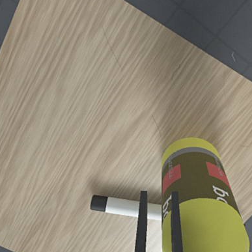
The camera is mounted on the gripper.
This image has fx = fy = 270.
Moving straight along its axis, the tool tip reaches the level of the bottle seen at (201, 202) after 0.9 cm.
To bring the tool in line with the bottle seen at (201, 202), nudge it right.
